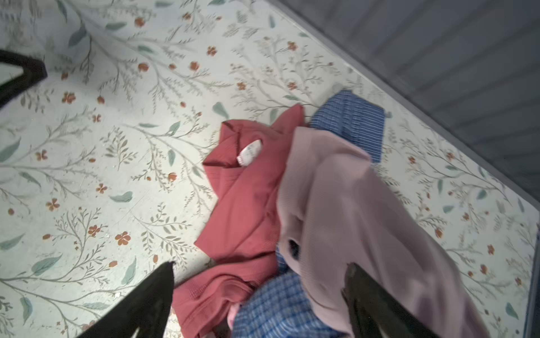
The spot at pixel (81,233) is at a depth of twenty-four centimetres.
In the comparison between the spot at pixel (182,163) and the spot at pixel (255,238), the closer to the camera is the spot at pixel (255,238).
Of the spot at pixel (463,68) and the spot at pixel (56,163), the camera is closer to the spot at pixel (56,163).
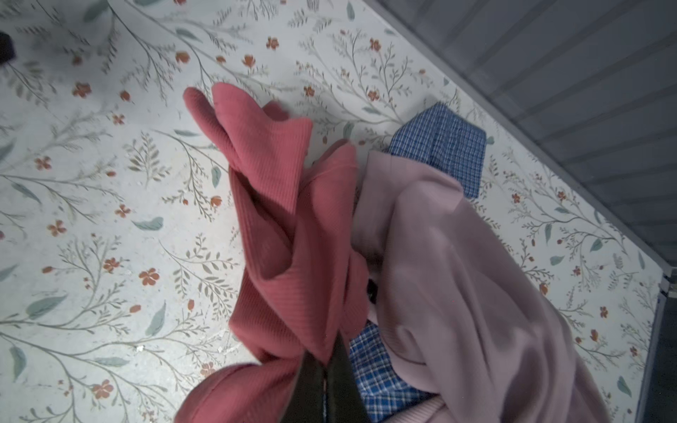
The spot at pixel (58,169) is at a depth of twenty-three centimetres.
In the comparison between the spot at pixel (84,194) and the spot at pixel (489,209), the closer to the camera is the spot at pixel (84,194).
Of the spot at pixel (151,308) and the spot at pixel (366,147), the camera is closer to the spot at pixel (151,308).
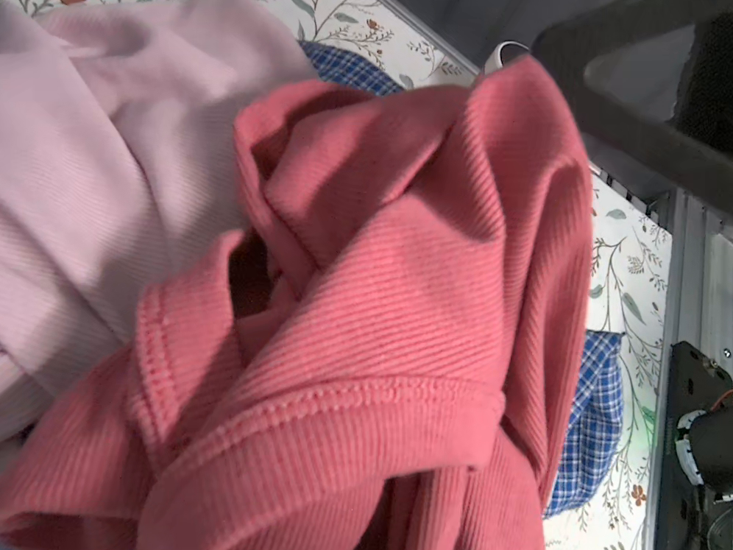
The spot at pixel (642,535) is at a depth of thirty-five centimetres.
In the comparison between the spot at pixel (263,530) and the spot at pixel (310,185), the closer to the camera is the spot at pixel (263,530).
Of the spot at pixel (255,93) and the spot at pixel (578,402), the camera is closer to the spot at pixel (255,93).
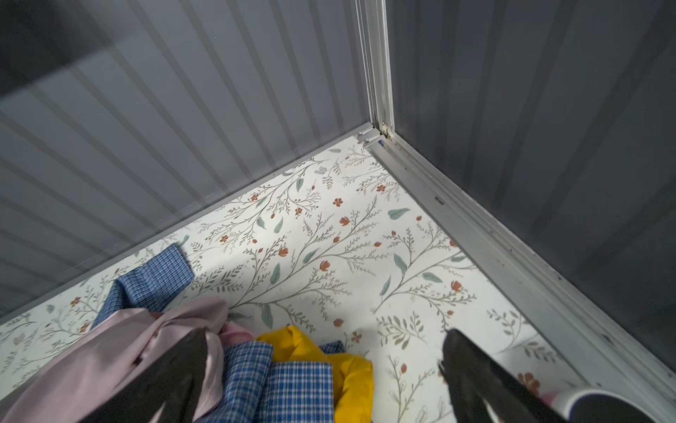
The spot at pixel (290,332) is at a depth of twenty-four centimetres.
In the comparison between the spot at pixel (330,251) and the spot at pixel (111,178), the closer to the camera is the spot at pixel (330,251).
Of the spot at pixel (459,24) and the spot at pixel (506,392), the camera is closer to the spot at pixel (506,392).
